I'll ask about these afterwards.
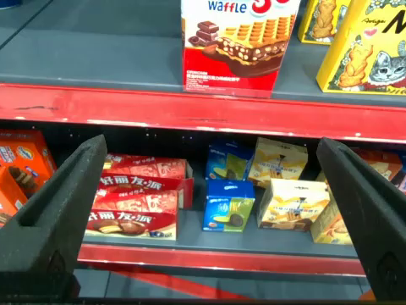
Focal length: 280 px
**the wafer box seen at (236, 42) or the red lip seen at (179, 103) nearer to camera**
wafer box

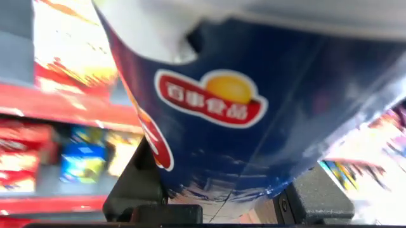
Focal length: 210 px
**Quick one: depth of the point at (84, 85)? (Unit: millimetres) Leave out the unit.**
322

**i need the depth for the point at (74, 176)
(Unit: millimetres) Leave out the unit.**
595

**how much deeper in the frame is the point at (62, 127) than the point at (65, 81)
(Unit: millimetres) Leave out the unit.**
297

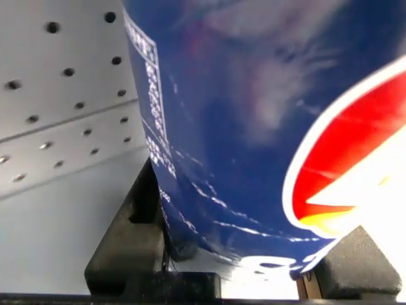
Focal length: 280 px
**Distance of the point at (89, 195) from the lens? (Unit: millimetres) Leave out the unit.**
197

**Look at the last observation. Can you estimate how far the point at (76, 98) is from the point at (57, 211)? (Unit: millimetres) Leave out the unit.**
82

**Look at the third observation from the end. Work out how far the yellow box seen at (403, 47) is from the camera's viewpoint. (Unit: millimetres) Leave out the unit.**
283

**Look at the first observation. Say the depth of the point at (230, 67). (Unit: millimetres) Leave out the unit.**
274

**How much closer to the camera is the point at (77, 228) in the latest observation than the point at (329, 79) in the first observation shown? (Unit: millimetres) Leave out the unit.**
123

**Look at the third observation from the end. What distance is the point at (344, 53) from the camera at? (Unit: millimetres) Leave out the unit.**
288

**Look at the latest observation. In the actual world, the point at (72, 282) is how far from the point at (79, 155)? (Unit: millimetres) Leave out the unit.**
81

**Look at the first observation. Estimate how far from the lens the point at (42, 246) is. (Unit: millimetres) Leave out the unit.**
69

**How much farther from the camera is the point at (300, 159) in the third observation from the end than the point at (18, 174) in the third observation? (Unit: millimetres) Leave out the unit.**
438

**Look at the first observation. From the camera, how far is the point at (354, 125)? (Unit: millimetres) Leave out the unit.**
324

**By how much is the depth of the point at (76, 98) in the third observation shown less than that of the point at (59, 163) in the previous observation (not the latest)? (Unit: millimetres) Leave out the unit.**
474

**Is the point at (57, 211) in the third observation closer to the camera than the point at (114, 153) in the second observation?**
Yes.

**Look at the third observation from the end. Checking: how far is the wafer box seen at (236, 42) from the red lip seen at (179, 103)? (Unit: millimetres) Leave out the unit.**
85

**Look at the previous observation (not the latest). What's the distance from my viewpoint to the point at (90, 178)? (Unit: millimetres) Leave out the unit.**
622

